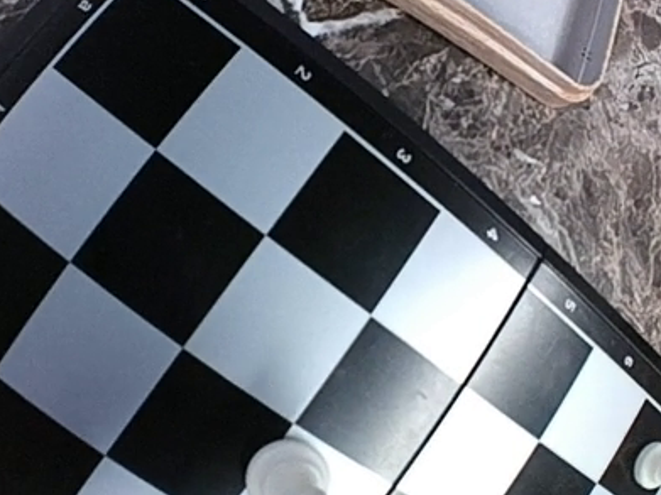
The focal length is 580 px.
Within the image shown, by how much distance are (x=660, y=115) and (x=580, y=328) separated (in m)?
0.093

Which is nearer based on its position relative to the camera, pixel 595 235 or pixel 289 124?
pixel 289 124

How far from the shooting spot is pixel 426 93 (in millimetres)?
161

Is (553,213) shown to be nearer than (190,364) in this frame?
No

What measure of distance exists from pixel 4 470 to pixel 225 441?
0.175ft

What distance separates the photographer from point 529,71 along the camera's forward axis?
15.9cm

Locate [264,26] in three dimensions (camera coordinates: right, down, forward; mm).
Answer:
(-16, -53, 132)

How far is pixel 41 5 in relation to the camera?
11.7 cm

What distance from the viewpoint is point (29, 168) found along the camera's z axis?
0.380 ft

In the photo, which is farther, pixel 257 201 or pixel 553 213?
pixel 553 213

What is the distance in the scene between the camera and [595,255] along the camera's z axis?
17.7 cm

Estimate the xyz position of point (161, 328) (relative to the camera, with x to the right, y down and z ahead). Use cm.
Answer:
(-3.7, 1.8, 12.4)

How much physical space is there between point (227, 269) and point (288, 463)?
0.047 m

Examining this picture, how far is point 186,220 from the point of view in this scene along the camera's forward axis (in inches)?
4.96

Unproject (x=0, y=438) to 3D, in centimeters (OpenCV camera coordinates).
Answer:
(-7.5, 4.4, 11.3)

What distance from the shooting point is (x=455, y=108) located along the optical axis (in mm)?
163

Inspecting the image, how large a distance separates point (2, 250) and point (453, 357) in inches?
4.38

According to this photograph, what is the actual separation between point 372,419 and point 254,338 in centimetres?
3.6

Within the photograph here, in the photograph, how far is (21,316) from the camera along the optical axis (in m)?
0.115

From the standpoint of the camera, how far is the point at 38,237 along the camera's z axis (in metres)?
0.116

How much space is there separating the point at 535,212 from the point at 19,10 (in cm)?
15.9
